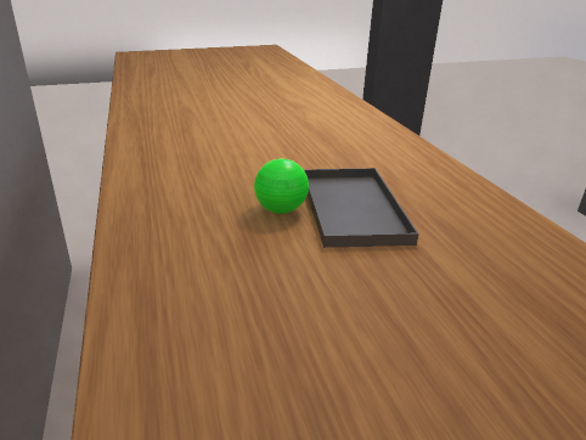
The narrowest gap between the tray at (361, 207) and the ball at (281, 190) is 10 millimeters.
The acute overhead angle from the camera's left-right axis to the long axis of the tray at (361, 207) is 84°.
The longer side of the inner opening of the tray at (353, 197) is 186 millimeters.
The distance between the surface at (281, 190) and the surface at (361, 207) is 118 millimeters.
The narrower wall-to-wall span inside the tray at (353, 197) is 100 millimeters.
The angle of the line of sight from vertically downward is 62°.
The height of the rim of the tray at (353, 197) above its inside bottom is 13 millimeters.
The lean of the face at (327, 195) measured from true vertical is 90°.
